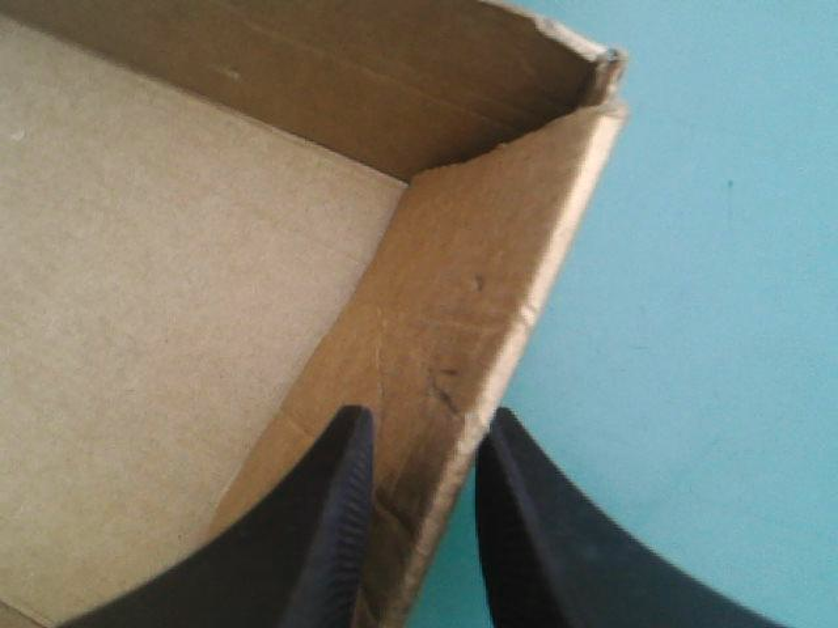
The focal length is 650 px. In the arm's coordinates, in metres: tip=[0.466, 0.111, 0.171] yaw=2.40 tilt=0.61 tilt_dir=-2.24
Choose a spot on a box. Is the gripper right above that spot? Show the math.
Box: pixel (283, 212)
Where the gripper would land: (424, 453)
Error right in the picture ≈ -0.050 m
Error up in the picture ≈ 0.077 m
Picture right, in the arm's axes = (cos(yaw), sin(yaw)) = (cos(2.40), sin(2.40)) = (-0.737, 0.675)
Picture up, in the arm's axes = (-sin(yaw), cos(yaw)) = (-0.675, -0.737)
Move = error right × picture right + error up × picture up = -0.050 × (-0.737, 0.675) + 0.077 × (-0.675, -0.737) = (-0.015, -0.090) m
New position = tip + move = (0.466, 0.111) + (-0.015, -0.090) = (0.451, 0.021) m
Distance to move = √((-0.015)² + (-0.090)²) = 0.091 m
Lined up (within 0.02 m)? 0.091 ≥ 0.02, so no
